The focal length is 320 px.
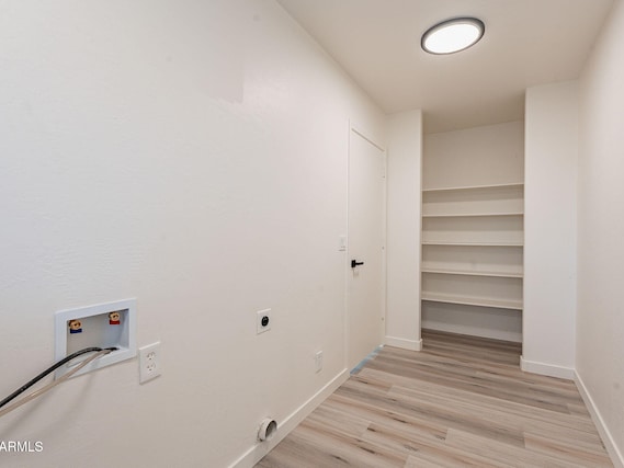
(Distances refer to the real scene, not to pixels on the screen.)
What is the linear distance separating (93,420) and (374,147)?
2911mm

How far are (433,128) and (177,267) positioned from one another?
3.66 meters

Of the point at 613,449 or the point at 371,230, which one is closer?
the point at 613,449

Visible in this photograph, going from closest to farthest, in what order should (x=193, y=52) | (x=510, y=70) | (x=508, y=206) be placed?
(x=193, y=52), (x=510, y=70), (x=508, y=206)

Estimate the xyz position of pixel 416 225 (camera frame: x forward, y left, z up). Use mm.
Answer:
(3334, -1086, 92)

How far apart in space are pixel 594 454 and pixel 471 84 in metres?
2.73

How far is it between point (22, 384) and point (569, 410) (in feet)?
9.98

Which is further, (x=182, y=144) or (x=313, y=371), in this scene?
(x=313, y=371)

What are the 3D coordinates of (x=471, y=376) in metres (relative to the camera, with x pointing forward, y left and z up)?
(2.76, -1.37, -1.23)

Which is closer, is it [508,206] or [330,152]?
[330,152]

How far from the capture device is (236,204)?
1561 millimetres

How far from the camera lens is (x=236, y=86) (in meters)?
1.55

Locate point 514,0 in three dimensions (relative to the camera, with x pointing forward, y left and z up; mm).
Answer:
(1783, -1133, 1305)

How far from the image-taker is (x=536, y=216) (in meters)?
2.82

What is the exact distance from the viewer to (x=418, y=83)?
2.79 m

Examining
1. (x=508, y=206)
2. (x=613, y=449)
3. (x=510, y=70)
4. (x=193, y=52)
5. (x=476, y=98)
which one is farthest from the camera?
(x=508, y=206)

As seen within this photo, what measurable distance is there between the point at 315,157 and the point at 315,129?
0.19 meters

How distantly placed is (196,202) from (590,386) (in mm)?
2844

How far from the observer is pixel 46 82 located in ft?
3.02

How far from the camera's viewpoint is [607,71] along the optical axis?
1952 mm

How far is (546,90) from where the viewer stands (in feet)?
9.17

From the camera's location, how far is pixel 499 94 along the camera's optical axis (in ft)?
9.80

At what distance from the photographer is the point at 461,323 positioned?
13.1 feet
